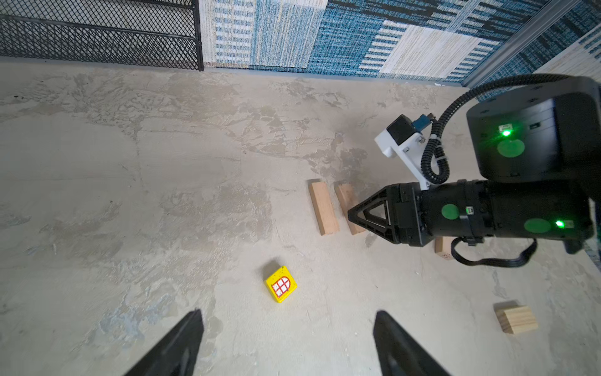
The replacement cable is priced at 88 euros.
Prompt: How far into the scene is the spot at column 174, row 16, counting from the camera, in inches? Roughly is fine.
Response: 12

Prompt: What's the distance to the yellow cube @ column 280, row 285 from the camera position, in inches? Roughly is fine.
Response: 10

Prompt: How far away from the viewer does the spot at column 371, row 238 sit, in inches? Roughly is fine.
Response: 13

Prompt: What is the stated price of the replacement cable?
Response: 88 euros

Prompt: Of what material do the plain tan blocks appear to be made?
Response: Wood

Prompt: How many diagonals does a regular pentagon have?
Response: Five

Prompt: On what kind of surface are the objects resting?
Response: A mottled grey, flat surface

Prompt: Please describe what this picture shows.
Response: A black robotic arm with a gripper and green lights reaches over a grey surface holding several tan blocks and a yellow cube with a red and white design.

